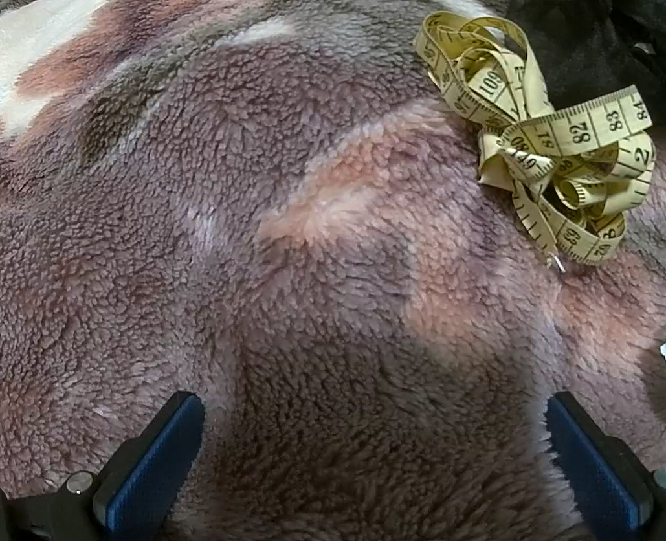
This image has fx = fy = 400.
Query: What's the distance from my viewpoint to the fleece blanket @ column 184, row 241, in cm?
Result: 11 cm
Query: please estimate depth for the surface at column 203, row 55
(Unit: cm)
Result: 12 cm
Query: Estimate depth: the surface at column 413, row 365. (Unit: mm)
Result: 88 mm
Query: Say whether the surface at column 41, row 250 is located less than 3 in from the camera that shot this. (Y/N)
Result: N
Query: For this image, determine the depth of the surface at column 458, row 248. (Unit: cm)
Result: 10 cm
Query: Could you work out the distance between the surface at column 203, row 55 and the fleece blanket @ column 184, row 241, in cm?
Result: 7 cm
